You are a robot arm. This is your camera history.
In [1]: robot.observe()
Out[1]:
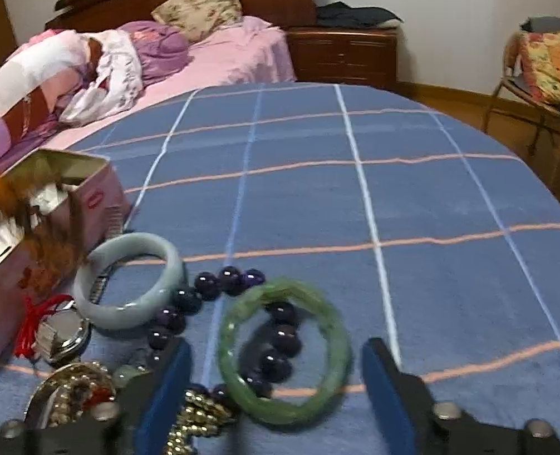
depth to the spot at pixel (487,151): 0.256 m.
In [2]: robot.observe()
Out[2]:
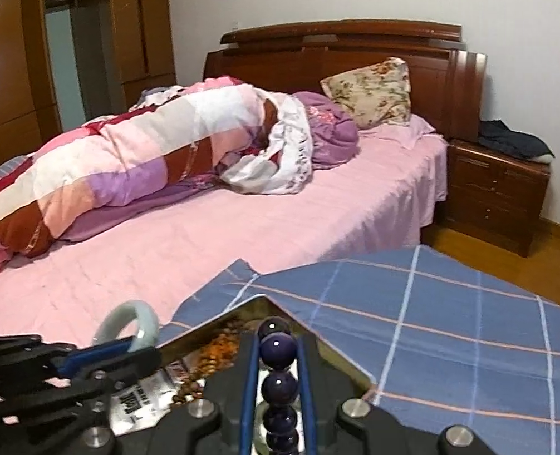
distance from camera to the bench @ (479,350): 0.291 m.
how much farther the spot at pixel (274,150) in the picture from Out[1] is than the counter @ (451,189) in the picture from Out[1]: 0.066 m.
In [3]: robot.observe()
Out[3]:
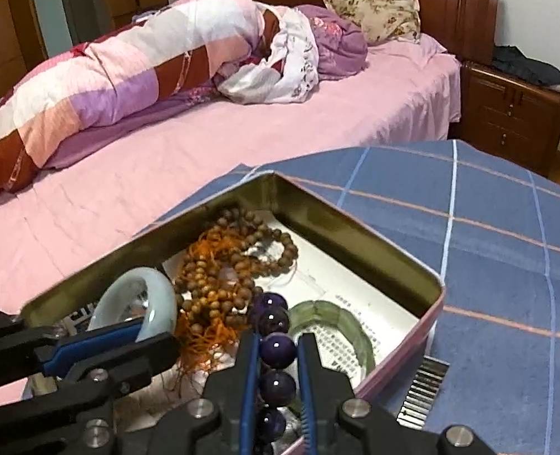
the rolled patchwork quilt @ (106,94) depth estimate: 0.724 m.
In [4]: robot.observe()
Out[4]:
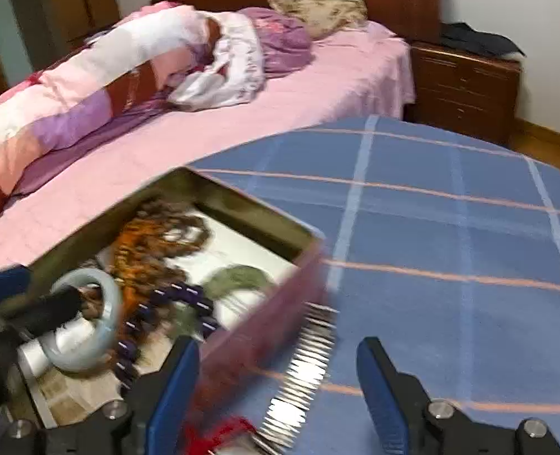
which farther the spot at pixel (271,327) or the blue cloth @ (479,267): The blue cloth @ (479,267).
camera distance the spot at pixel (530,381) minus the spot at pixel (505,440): 0.081 m.
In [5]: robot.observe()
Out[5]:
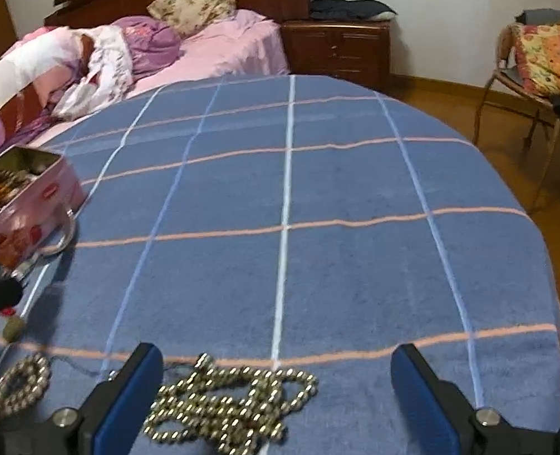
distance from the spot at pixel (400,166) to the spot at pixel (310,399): 0.176 m.
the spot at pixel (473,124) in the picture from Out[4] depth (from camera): 1.373 m.
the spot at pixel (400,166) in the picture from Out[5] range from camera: 0.238 m.
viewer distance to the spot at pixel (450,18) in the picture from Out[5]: 1.467 m.
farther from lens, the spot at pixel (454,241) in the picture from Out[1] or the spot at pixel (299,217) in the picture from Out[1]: The spot at pixel (299,217) in the picture from Out[1].
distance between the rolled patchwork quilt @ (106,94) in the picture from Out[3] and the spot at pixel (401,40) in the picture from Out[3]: 1.220 m.
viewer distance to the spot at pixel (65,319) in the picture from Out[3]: 0.178 m.
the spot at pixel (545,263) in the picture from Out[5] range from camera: 0.158 m.
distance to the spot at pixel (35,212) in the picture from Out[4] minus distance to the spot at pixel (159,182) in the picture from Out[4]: 0.383 m.
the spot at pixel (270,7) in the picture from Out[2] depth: 2.112 m.
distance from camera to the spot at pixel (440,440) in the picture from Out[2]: 0.060 m.
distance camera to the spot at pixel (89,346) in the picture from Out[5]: 0.163 m.
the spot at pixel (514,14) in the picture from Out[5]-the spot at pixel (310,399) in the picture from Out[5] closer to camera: The spot at pixel (310,399) in the picture from Out[5].
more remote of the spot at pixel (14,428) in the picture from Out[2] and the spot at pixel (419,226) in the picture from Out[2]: The spot at pixel (419,226) in the picture from Out[2].
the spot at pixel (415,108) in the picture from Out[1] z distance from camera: 0.325 m.
